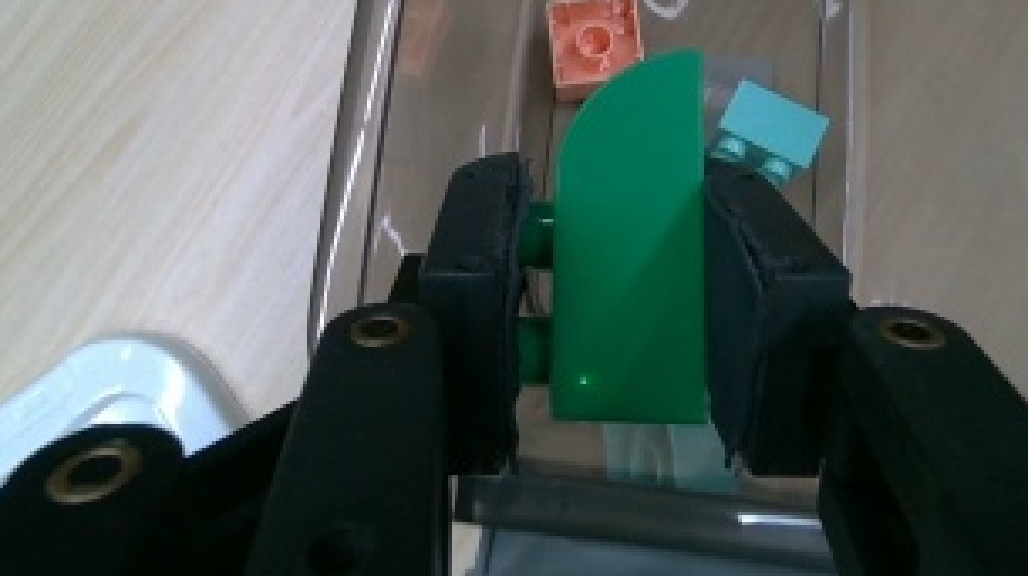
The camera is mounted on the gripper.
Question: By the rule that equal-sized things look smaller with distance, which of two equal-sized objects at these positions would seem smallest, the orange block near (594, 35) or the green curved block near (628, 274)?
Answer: the orange block

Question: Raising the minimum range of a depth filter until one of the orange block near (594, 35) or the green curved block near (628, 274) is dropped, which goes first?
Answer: the green curved block

